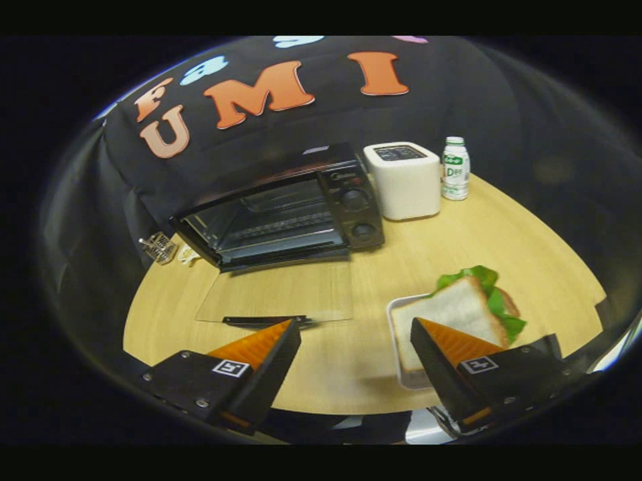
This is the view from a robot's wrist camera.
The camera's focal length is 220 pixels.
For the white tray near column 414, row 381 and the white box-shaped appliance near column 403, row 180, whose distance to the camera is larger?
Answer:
the white box-shaped appliance
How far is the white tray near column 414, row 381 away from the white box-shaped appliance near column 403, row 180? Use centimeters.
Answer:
35.0 cm
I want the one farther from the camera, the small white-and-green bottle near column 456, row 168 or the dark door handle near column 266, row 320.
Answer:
the small white-and-green bottle
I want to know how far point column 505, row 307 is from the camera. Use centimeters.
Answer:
13.0 cm
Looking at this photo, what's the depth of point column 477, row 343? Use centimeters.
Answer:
8.2 cm
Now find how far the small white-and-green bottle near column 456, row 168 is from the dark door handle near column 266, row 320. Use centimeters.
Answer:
49.7 cm
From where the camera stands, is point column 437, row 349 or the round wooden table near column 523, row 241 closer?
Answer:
point column 437, row 349
